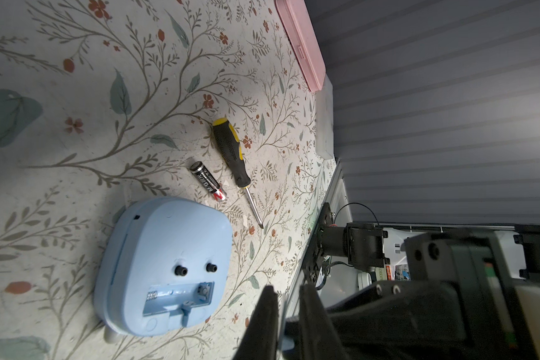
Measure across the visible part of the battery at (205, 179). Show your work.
True size ≈ 4.8 cm
Edges: (193, 164), (223, 200)
Apparent size = √((223 - 193)² + (200 - 164)²) = 47 px
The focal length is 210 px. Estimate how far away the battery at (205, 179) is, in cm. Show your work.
Depth = focal length × true size / apparent size = 210 × 4.8 / 47 = 21.4 cm
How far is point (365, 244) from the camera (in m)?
0.415
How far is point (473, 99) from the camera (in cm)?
50.9
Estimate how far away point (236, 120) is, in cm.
28.0
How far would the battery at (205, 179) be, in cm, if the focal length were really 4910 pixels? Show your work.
Depth = focal length × true size / apparent size = 4910 × 4.8 / 47 = 501.4 cm
